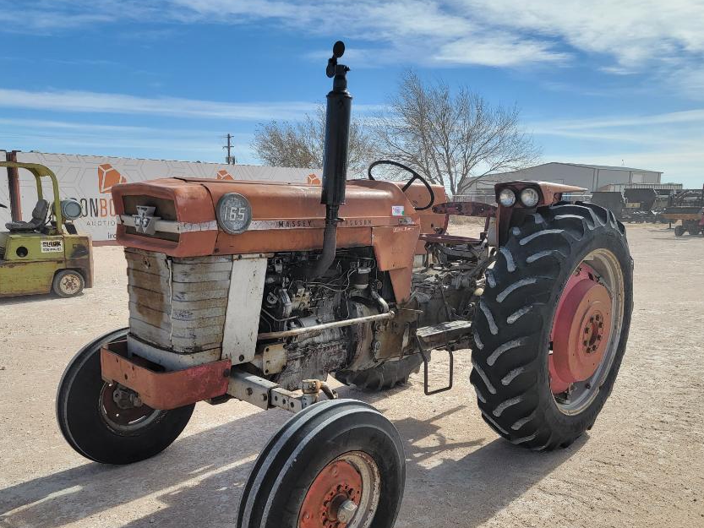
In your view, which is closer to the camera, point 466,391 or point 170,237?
point 170,237

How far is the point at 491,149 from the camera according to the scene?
32.7 meters

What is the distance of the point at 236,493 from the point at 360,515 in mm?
1008

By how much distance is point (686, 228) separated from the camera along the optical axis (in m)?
24.7

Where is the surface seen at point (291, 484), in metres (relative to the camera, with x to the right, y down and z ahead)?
(-0.23, 0.84, 2.26)

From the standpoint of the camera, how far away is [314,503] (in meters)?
2.42

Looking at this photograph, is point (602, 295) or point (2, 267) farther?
point (2, 267)

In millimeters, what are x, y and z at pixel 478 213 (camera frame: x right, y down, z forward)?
(1077, -429, 5127)

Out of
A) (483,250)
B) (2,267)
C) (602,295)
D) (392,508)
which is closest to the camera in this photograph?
(392,508)

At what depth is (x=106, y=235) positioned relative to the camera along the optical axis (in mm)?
17873

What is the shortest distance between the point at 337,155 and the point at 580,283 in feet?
6.38

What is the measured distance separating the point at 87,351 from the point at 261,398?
50.7 inches

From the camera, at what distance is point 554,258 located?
11.5 feet

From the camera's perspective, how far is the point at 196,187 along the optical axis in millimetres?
2769

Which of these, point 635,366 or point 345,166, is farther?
point 635,366

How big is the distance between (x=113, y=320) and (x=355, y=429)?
19.6 ft

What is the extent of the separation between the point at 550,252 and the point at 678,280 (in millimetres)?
9387

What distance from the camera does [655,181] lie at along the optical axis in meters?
64.2

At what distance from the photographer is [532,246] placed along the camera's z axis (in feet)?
11.8

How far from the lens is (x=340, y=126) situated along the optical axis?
287cm

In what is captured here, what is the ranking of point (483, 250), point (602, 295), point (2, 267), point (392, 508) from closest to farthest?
1. point (392, 508)
2. point (602, 295)
3. point (483, 250)
4. point (2, 267)

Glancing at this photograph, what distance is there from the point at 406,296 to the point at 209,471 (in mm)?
1623

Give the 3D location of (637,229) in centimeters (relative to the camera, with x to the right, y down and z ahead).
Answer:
(1350, -162, 2849)
